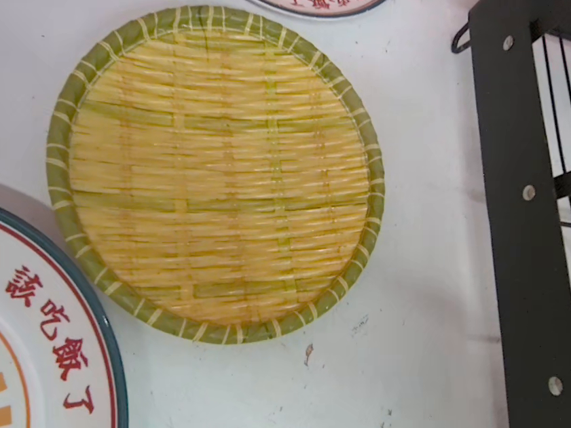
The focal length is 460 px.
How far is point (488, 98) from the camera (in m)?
0.30
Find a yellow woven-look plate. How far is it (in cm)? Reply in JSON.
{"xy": [218, 161], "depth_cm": 25.5}
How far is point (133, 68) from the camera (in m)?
0.24
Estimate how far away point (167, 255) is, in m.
0.23
